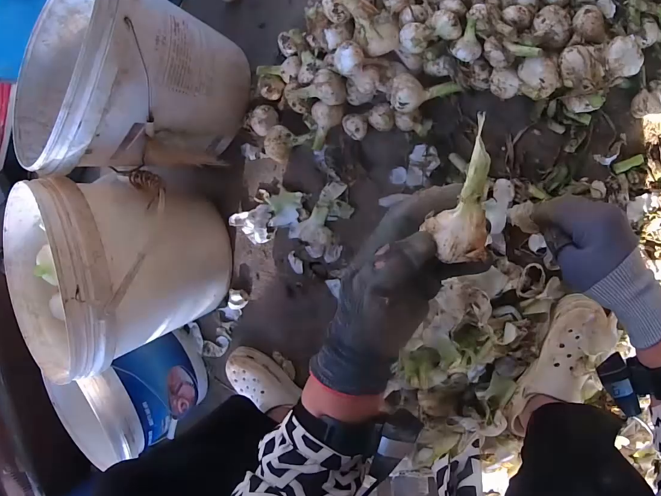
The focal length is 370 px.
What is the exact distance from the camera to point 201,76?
50.4 centimetres

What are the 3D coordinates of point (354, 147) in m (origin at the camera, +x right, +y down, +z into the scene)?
(0.035, -0.155, 0.562)

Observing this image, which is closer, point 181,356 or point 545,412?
point 545,412

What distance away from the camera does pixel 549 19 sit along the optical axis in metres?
0.353

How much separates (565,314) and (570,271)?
0.218m

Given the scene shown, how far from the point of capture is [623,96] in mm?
390

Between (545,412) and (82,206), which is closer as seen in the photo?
(82,206)

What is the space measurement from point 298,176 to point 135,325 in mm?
353

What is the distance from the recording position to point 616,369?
25.3 cm

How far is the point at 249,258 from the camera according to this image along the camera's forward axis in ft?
2.220

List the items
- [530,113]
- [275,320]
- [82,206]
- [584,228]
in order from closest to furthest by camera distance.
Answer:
[584,228] → [82,206] → [530,113] → [275,320]

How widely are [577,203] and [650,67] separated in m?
0.374

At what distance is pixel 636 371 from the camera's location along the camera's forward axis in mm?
238

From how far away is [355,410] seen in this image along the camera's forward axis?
0.294 m

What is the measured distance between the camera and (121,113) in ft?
1.325

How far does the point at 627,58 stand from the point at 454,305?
43.0 cm

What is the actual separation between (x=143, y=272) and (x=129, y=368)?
228 mm

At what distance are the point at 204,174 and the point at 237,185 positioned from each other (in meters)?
0.074

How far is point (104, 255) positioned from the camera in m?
0.412

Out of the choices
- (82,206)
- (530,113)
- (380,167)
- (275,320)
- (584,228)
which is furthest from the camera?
(275,320)

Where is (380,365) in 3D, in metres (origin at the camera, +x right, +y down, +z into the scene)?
(0.037, 0.094, 0.285)

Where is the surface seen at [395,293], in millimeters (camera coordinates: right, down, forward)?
(44, 31, 250)

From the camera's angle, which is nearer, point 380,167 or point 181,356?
point 380,167
